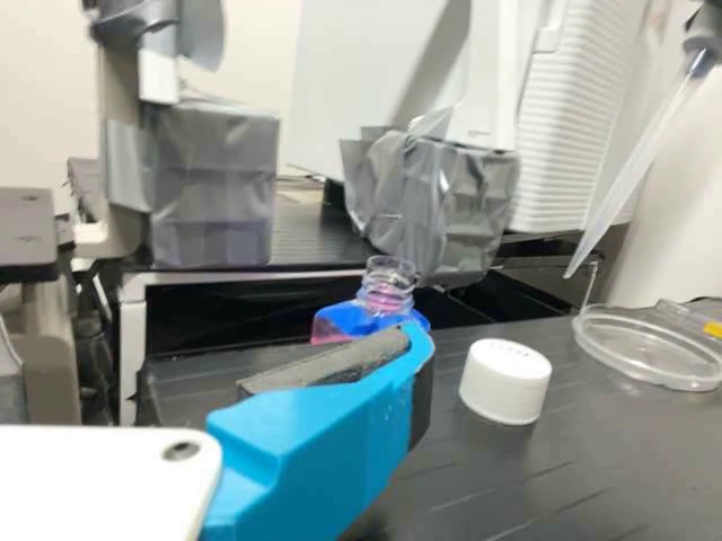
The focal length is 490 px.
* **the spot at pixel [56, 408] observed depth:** 33.1cm
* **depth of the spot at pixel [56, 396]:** 32.8cm
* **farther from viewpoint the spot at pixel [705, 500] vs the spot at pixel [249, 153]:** the spot at pixel [249, 153]
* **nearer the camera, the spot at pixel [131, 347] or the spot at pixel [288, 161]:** the spot at pixel [131, 347]
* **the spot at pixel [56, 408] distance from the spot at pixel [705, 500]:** 36.6cm
